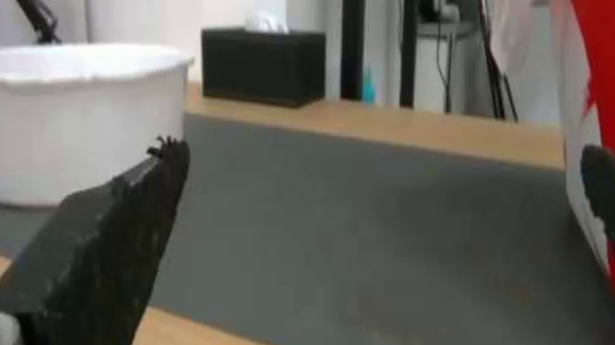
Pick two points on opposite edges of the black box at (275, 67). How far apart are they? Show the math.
Real size ≈ 22.7 cm
Edges: (203, 63), (325, 70)
Size in the image = √((325 − 203)² + (70 − 63)²) = 122 px
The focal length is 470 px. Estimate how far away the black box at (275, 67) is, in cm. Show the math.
Distance from the camera = focal length × real size ÷ size in the image = 470 × 22.7 ÷ 122 = 87.5 cm
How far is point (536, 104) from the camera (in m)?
2.954
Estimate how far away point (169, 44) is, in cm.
107.2
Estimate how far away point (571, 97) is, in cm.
30.7
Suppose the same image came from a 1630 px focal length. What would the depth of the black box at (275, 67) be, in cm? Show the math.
Distance from the camera = focal length × real size ÷ size in the image = 1630 × 22.7 ÷ 122 = 303.3 cm
